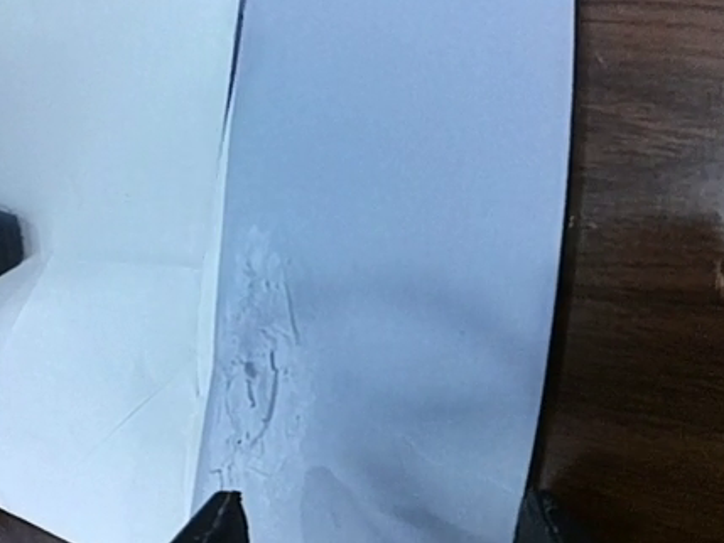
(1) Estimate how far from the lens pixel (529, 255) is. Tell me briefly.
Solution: Somewhere near 10.1 cm.
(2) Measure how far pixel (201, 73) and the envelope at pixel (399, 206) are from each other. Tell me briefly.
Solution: Around 7.4 cm, point to point.
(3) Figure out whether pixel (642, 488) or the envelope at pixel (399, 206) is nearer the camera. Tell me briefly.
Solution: Going with pixel (642, 488).
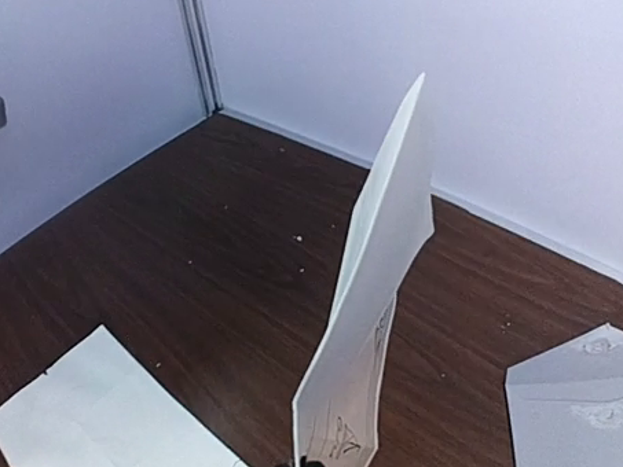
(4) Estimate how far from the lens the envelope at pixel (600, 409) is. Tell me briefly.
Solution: Somewhere near 38.2 cm.
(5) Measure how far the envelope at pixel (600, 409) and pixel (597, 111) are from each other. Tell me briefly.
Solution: Around 31.6 cm, point to point.
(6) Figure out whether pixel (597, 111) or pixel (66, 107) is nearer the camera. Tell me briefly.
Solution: Going with pixel (597, 111).
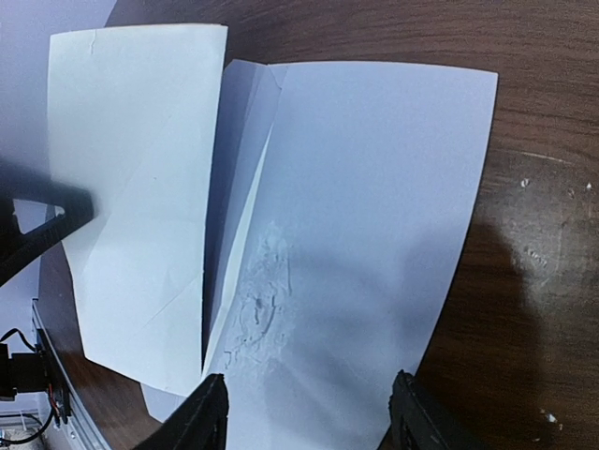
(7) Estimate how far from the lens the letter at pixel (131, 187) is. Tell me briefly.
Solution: Somewhere near 13.7 cm.
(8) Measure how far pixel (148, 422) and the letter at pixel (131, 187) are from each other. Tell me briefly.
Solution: Around 16.6 cm, point to point.
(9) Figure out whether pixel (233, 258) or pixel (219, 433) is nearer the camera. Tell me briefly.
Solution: Going with pixel (219, 433).
